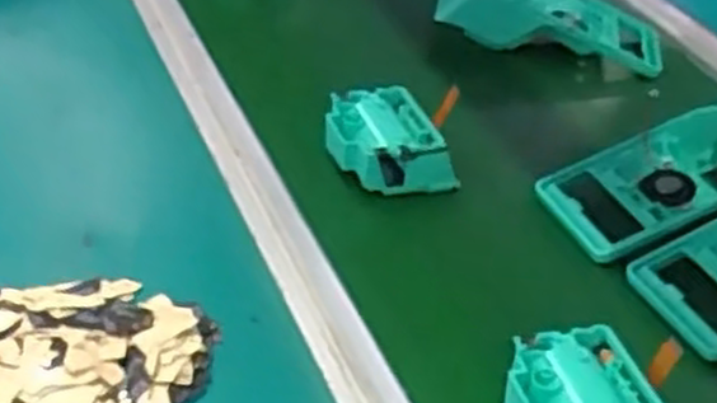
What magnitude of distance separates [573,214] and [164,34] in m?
0.350

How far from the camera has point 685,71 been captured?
871 millimetres

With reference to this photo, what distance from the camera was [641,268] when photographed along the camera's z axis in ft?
2.009

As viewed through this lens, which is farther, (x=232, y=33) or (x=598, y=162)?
(x=232, y=33)

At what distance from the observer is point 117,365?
1.634 ft

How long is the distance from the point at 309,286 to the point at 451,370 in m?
0.094

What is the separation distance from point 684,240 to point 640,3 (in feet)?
1.319

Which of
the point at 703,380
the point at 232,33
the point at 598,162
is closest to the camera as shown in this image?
the point at 703,380

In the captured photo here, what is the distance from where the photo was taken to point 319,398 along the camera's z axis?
511mm

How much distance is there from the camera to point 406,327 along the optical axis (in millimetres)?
617

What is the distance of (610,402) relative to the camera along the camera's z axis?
0.486 meters

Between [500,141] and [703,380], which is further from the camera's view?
[500,141]

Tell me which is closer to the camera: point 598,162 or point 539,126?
point 598,162

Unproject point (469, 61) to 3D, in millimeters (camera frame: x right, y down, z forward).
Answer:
(91, -115, 828)

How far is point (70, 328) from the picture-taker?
1.710ft

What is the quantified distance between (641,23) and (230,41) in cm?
37.0

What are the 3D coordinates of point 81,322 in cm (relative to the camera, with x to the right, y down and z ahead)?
(-14.7, 6.4, 52.7)

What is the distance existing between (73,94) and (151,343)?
291 millimetres

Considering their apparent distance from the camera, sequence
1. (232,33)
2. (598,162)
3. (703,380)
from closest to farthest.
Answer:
(703,380)
(598,162)
(232,33)

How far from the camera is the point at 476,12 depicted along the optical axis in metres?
0.829

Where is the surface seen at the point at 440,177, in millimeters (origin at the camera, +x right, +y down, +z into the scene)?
(53, -16, 658)

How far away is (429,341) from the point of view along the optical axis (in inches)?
23.72

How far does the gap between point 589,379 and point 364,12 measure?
47.6 cm
